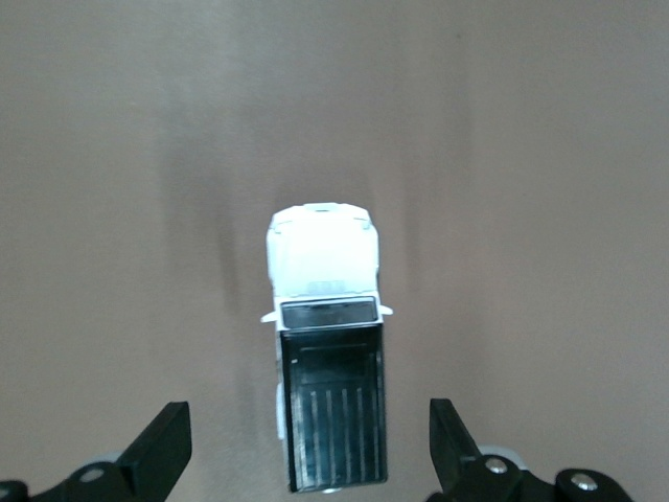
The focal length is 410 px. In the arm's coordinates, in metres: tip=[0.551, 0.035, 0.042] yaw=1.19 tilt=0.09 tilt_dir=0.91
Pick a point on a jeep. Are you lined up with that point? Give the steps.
Jeep: pixel (324, 261)
Going straight down, the gripper lands at: (312, 403)
Gap right in the image ≈ 0.007 m
Gap up in the image ≈ 0.057 m
Image right, in the arm's axes = (cos(yaw), sin(yaw)) = (cos(1.19), sin(1.19)) = (0.372, 0.928)
Image up, in the arm's axes = (-sin(yaw), cos(yaw)) = (-0.928, 0.372)
Move = gap right × image right + gap up × image up = 0.007 × (0.372, 0.928) + 0.057 × (-0.928, 0.372) = (-0.050, 0.028) m
New position = tip + move = (0.551, 0.035) + (-0.050, 0.028) = (0.501, 0.063) m
Length of the move = √((-0.050)² + 0.028²) = 0.057 m
Lined up (within 0.02 m)? 0.057 ≥ 0.02, so no
